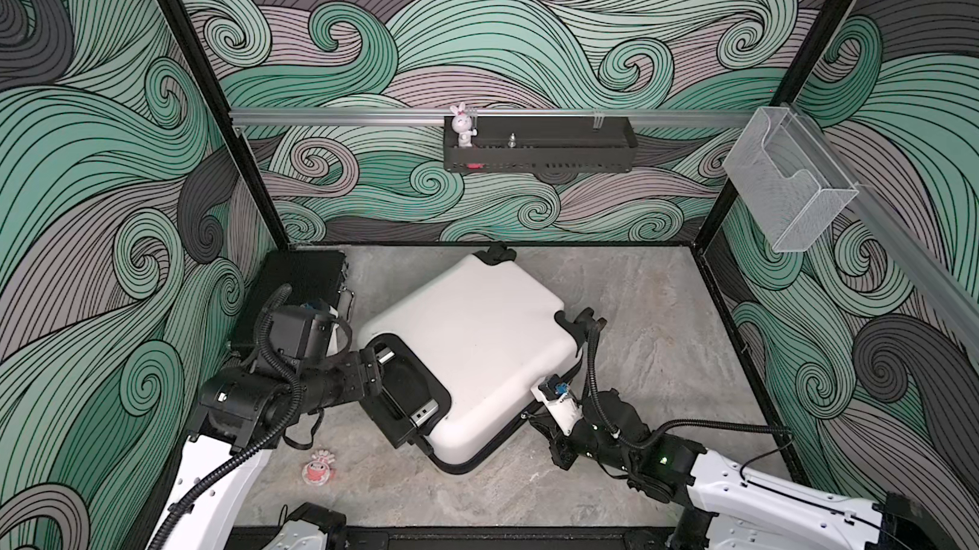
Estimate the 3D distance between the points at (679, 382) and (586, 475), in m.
0.308
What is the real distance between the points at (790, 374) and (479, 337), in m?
0.690
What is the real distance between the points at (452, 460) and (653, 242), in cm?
88.4
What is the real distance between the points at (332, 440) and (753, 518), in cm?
71.7
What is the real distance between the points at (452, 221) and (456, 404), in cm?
62.4
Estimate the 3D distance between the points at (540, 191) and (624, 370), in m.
0.500
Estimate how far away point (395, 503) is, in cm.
81.0
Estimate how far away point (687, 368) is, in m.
0.988
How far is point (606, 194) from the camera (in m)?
1.163
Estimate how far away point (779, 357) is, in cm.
96.9
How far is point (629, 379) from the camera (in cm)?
97.2
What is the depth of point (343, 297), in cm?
110.8
